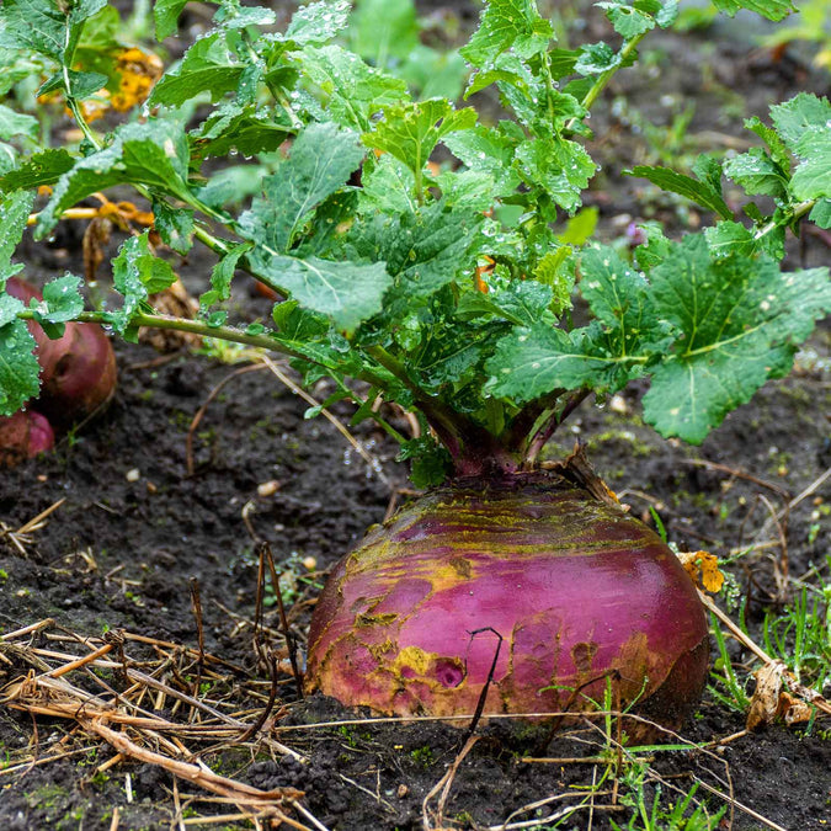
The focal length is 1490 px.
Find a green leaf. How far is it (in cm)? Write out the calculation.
Position in the image: (124, 164)
Opposite edges: (38, 218), (186, 140)
Span in the image = √((186 − 38)² + (218 − 140)²) = 167 px
Actual span ≈ 5.2 cm
Distance from the camera = focal length × actual span / span in the image = 1490 × 5.2 / 167 = 46.4 cm
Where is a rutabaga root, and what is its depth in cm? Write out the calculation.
Position in the image: (517, 591)
Opposite edges: (318, 606), (702, 610)
Span in the image = √((702 − 318)² + (610 − 606)²) = 384 px
Actual span ≈ 13.5 cm
Distance from the camera = focal length × actual span / span in the image = 1490 × 13.5 / 384 = 52.4 cm
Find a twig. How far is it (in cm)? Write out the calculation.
Position in the image: (195, 772)
Opposite edges: (79, 723), (288, 819)
Span in the image = √((288 − 79)² + (819 − 723)²) = 230 px
Actual span ≈ 7.5 cm
Distance from the camera = focal length × actual span / span in the image = 1490 × 7.5 / 230 = 48.6 cm
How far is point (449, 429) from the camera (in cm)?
55.6
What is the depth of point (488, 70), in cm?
54.5
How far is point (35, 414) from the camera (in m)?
0.735
